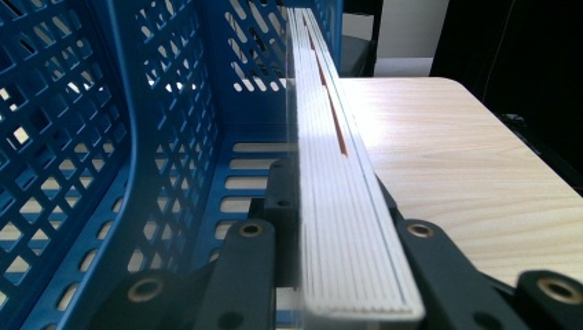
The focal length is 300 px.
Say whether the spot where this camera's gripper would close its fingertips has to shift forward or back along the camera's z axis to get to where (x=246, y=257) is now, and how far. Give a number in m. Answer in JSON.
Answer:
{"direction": "back", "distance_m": 0.048}

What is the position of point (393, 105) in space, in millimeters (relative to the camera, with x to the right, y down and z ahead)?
(125, -72, 363)

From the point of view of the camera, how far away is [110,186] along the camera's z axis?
0.24m

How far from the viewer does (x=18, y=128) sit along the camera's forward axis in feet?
0.56

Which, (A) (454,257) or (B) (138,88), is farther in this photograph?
(B) (138,88)

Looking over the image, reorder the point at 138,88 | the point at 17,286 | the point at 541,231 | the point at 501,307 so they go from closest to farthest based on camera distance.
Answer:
the point at 501,307, the point at 138,88, the point at 17,286, the point at 541,231

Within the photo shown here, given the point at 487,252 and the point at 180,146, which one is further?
the point at 487,252

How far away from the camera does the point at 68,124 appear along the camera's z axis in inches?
7.84

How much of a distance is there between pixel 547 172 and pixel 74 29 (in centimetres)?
40.3

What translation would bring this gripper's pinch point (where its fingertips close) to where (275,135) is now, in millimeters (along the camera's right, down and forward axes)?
(-24, -35, 183)

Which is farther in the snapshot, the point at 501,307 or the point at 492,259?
the point at 492,259

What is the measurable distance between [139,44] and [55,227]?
0.16 m

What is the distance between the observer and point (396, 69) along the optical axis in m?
1.57

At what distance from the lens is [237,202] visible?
0.24 m

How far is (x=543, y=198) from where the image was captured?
0.815 feet

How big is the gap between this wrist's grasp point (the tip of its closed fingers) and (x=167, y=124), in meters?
0.09

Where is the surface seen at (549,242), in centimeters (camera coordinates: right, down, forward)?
(18.7, 5.7, 21.5)

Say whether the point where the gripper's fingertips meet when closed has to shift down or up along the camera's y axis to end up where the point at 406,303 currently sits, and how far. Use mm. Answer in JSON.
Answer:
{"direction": "down", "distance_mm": 17}

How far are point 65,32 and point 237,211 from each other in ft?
0.55

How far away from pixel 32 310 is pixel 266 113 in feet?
0.71

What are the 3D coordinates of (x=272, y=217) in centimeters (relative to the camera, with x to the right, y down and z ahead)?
(-0.5, 1.4, 8.1)

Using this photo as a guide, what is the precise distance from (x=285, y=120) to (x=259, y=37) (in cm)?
8.1

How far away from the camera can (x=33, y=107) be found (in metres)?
0.17

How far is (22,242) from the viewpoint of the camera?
0.540 feet

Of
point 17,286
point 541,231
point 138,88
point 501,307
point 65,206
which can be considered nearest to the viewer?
point 501,307

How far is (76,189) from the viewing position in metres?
0.21

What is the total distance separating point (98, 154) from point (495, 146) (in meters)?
0.37
